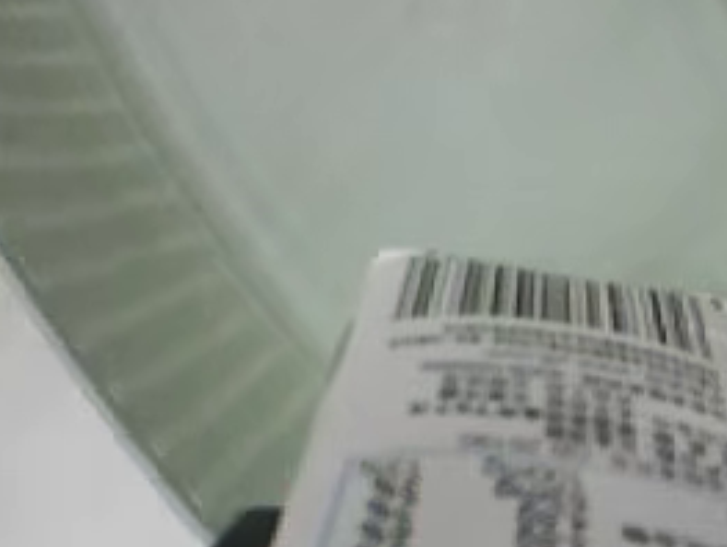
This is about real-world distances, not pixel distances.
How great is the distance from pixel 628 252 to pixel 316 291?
6.9 centimetres

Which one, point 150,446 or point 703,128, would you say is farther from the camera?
point 703,128

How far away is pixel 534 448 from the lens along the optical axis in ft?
0.32

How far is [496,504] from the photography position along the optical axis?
0.303 ft

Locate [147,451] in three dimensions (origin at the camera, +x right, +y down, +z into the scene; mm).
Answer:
(-35, 30, 230)

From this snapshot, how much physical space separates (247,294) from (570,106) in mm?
81

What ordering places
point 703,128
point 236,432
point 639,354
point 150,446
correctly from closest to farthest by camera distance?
point 639,354, point 150,446, point 236,432, point 703,128

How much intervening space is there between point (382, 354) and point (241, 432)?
0.499ft

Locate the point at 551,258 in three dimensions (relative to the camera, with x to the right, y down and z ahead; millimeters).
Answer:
(41, -3, 295)

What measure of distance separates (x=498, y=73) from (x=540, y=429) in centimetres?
20.3

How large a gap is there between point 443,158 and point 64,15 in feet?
0.27

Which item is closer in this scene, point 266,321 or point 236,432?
point 236,432

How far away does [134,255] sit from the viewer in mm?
269

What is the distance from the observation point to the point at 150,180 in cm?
29.5

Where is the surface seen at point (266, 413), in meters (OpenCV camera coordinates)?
(-0.019, 0.028, 0.274)

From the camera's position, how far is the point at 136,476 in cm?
31.2

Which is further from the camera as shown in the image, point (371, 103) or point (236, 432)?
point (371, 103)

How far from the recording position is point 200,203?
0.30 m

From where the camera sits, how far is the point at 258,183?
30.4cm

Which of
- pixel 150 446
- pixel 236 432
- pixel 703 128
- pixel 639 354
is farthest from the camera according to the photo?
pixel 703 128

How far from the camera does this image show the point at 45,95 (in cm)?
27.2

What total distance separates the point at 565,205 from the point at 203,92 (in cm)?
8.2

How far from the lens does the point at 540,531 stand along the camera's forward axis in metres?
0.09
